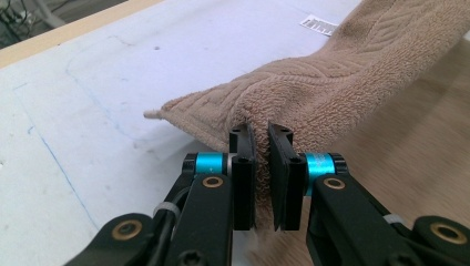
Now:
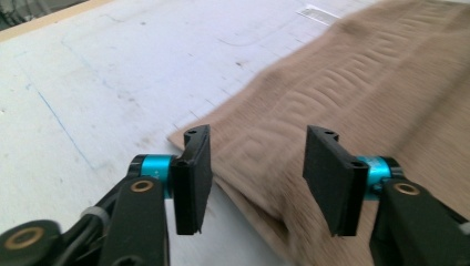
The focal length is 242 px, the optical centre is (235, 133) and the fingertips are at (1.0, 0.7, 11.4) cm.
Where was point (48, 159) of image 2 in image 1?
[56, 232]
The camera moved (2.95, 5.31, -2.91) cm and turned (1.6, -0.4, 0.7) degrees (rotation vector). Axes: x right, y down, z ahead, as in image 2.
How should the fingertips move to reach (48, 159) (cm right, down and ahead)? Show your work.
Match in image 1: (56, 232)
Lens distortion: small
Without the rotation = (56, 232) rotated by (-1.6, 0.4, -0.7) degrees = (58, 242)
Parallax in y = 242 - 159 = 83 px
Pixels from centre = 242 - 133 = 109 px
Depth = (focal length * move down - pixels from centre * move ahead) / parallax = (242 * 5.31 - 109 * (-2.91)) / 83 = (1285.02 - (-317.19)) / 83 = 1602.21 / 83 = 19.3 cm
Right of the camera: about -15.1 cm
Down from the camera: about 2.1 cm
From the fingertips = (right, down, depth) - fingertips = (-15.1, 2.1, 19.3) - (1.0, 0.7, 11.4) = (-16.1, 1.4, 7.9) cm
If I closed now, would that point be between the fingertips? no
